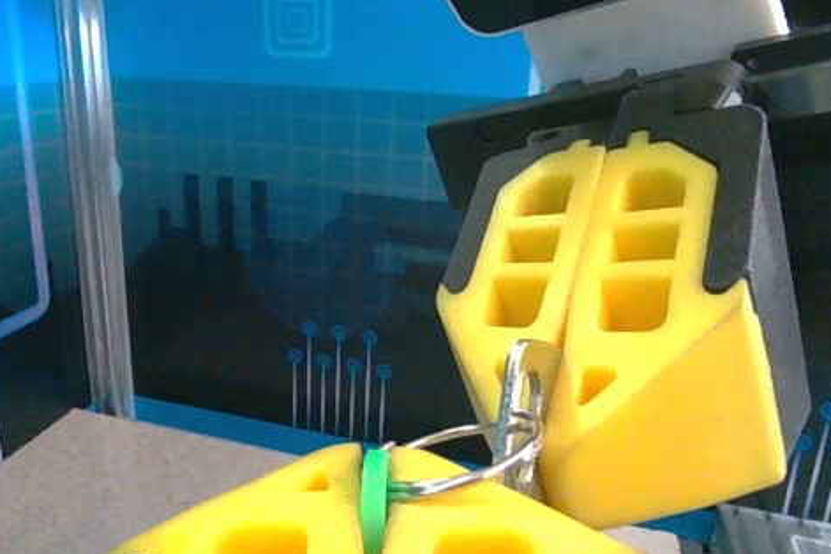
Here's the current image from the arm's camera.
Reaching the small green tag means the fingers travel 0 cm to the right, 1 cm up and 1 cm back.
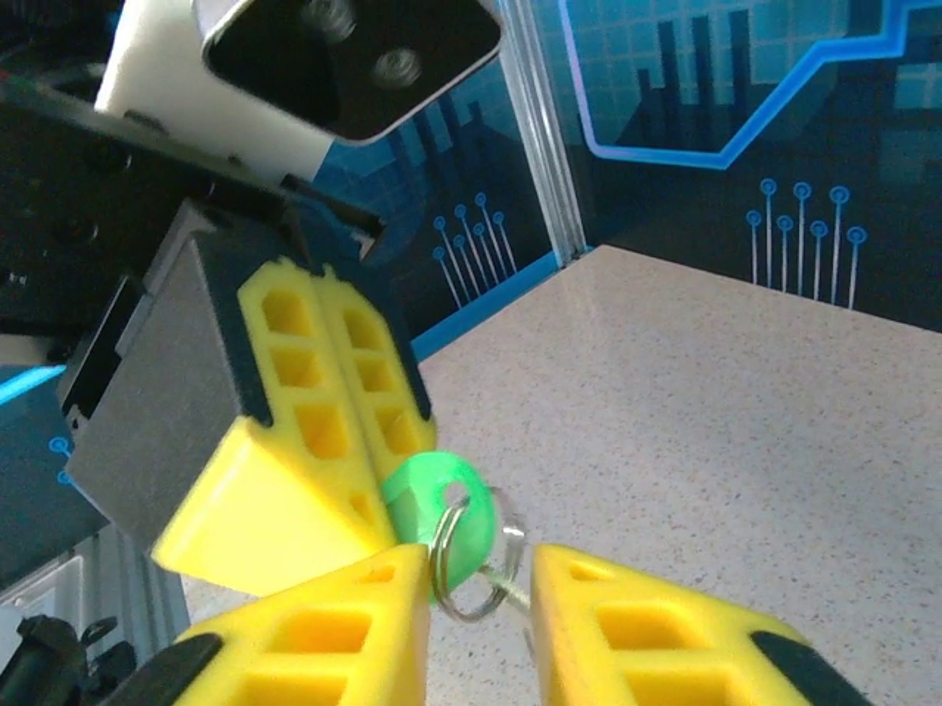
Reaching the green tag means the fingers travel 1 cm to the left, 1 cm up and 1 cm forward.
